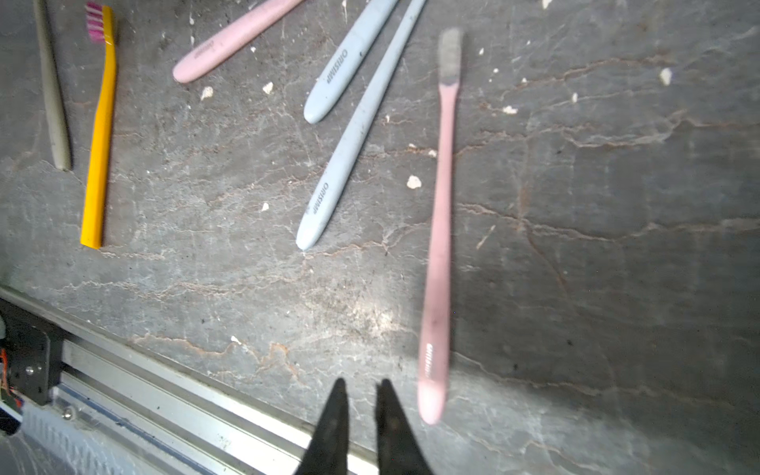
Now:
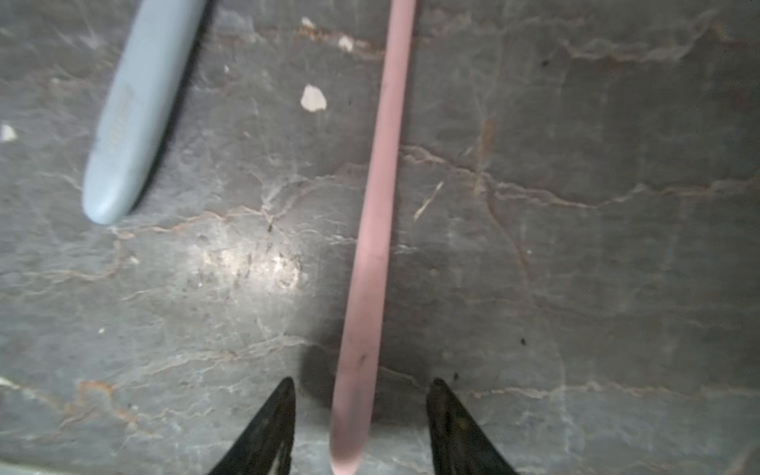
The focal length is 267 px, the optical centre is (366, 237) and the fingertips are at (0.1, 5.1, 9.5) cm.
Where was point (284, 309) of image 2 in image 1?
[392, 305]
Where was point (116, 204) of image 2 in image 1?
[311, 240]
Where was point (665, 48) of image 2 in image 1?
[649, 136]
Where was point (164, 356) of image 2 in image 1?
[319, 331]
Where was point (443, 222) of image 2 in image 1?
[497, 250]
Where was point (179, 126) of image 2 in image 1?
[343, 199]
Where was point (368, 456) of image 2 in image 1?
[447, 426]
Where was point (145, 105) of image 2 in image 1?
[331, 191]
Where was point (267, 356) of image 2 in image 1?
[379, 337]
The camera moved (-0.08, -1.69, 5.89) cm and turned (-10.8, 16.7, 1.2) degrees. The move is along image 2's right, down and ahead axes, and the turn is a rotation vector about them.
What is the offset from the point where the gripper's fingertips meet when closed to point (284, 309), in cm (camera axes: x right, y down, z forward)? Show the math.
Match in image 1: (392, 305)
Lens distortion: small
With the camera's turn undone = (392, 305) rotated by (10.8, -16.7, -1.2) degrees = (314, 254)
Disparity in y = 254 − 309 = -55 px
Pixels from centre = 254 − 237 = 17 px
Depth = (focal length × move down − pixels from centre × move ahead) ÷ disparity = (267 × (-1.69) − 17 × 5.89) ÷ (-55) = (-451.23 − 100.13) ÷ (-55) = -551.36 ÷ (-55) = 10.0 cm
Right of the camera ≈ -3.1 cm
Down from the camera ≈ 2.5 cm
Offset = (right, down, depth) − fingertips = (-3.1, 2.5, 10.0) − (0.1, 5.1, 9.5) = (-3.2, -2.6, 0.5) cm
Between the fingers? no
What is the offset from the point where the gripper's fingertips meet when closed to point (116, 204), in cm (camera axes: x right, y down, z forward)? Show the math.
Match in image 1: (311, 240)
Lens distortion: small
With the camera's turn undone = (311, 240) rotated by (10.8, -16.7, -1.2) degrees = (220, 188)
Disparity in x = 220 − 116 = 104 px
Pixels from centre = 220 − 366 = -146 px
Depth = (focal length × move right − pixels from centre × move ahead) ÷ disparity = (267 × (-0.08) − (-146) × 5.89) ÷ 104 = (-21.36 − (-859.94)) ÷ 104 = 838.58 ÷ 104 = 8.1 cm
Right of the camera = (x − centre x) × depth ÷ focal length = (116 − 366) × 8.1 ÷ 267 = -7.6 cm
Down from the camera = (y − centre y) × depth ÷ focal length = (204 − 237) × 8.1 ÷ 267 = -1.0 cm
Offset = (right, down, depth) − fingertips = (-7.6, -1.0, 8.1) − (0.1, 5.1, 9.5) = (-7.7, -6.1, -1.4) cm
Between the fingers? no
